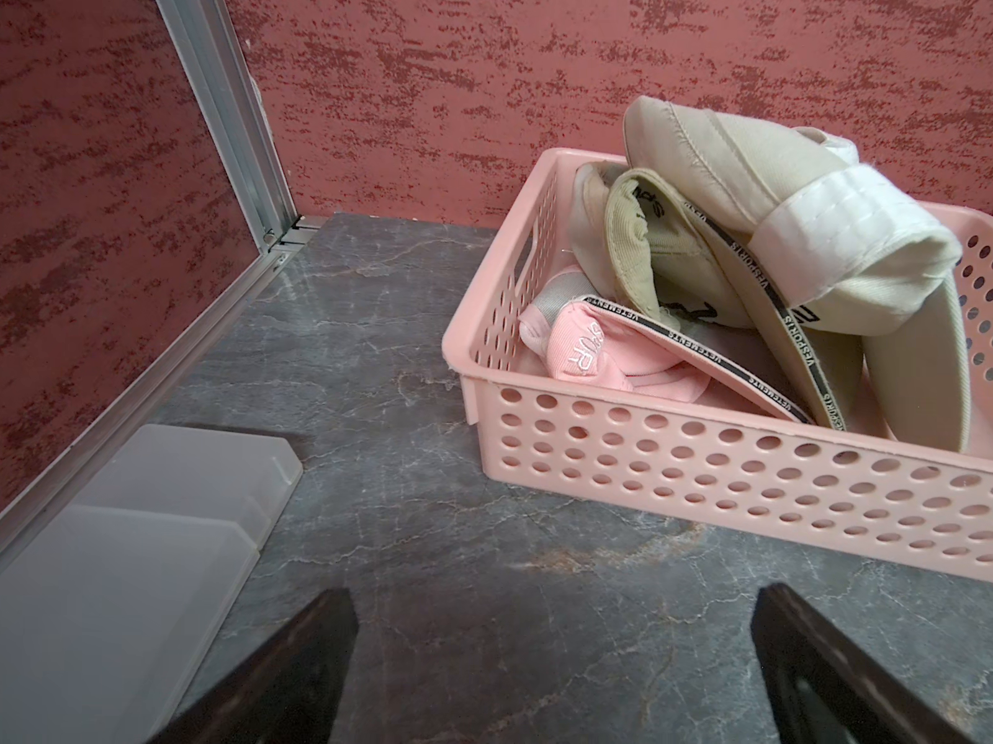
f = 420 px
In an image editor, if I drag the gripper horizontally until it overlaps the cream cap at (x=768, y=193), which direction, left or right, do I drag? right
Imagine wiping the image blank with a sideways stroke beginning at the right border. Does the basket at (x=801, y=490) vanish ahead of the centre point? yes
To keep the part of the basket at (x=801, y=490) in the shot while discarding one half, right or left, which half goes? left
